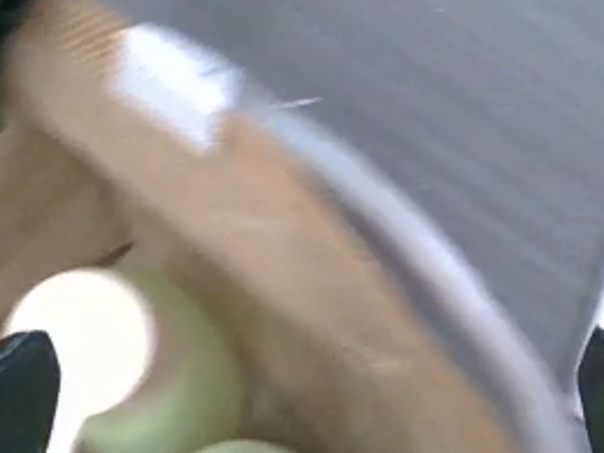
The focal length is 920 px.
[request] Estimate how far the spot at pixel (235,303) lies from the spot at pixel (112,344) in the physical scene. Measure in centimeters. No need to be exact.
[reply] 16cm
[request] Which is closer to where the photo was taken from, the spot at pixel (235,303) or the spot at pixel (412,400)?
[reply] the spot at pixel (412,400)
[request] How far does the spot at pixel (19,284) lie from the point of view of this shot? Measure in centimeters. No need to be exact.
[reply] 41cm
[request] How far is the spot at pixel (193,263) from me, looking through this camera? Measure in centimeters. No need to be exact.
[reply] 46cm
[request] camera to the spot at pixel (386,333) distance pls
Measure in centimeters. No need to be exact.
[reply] 24cm
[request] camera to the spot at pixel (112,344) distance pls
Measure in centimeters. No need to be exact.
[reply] 29cm
